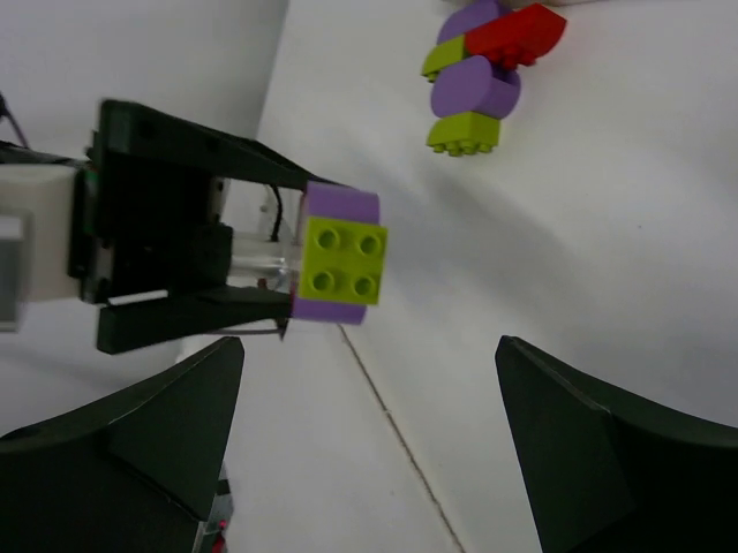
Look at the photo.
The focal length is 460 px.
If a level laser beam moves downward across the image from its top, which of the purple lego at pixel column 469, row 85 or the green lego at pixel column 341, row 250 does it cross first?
The purple lego

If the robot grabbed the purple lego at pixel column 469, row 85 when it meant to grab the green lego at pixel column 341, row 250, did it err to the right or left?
Right

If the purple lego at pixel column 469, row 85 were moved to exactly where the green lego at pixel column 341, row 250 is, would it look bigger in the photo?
Yes

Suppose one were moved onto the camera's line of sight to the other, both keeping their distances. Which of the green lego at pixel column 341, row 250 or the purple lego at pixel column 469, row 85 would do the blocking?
The green lego

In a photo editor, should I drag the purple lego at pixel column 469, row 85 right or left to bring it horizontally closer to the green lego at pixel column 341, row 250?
Left

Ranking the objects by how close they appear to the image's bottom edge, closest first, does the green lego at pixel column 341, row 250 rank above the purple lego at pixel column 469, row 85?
Yes

